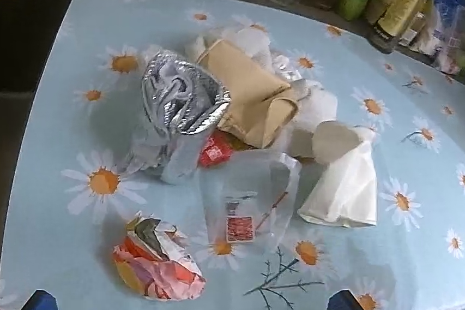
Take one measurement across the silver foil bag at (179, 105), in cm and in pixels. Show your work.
Real size ≈ 8.7 cm
Edges: (155, 176), (194, 62)
Apparent size = sqrt((194 - 155)^2 + (176 - 62)^2) = 120 px
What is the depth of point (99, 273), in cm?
22.6
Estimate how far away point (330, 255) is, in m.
0.273
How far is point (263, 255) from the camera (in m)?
0.259
